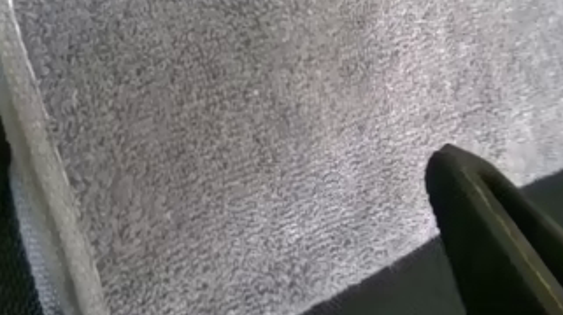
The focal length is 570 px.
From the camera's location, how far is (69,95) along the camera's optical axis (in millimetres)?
112

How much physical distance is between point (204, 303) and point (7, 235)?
0.049 m

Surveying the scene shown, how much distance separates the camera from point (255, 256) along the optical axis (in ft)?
0.470

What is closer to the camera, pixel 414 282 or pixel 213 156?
pixel 213 156

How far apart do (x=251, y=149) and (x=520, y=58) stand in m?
0.108

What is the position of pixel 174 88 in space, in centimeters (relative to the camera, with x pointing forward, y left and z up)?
(12.7, 2.4, 1.6)

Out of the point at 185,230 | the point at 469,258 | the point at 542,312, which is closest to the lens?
the point at 542,312

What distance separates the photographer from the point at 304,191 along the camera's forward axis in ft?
0.495

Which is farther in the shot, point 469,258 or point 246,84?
point 246,84

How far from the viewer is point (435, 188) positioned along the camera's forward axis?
121 mm

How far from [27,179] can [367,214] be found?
0.094 meters

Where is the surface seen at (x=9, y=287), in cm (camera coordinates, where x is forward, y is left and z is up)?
(11.2, 5.8, -2.8)

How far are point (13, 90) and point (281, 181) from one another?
70mm

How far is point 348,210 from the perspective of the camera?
160 millimetres

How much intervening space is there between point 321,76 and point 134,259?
6.8cm

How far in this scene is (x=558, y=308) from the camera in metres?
0.088

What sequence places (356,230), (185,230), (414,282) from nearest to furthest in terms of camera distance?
(185,230), (356,230), (414,282)

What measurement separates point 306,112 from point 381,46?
3.1 centimetres

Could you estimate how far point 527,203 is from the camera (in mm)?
107

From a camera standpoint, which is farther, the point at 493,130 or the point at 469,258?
the point at 493,130

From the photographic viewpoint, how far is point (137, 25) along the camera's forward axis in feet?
0.395

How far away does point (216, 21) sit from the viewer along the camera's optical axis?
0.434 ft

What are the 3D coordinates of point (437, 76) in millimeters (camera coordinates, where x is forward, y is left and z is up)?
(178, -44, 23)
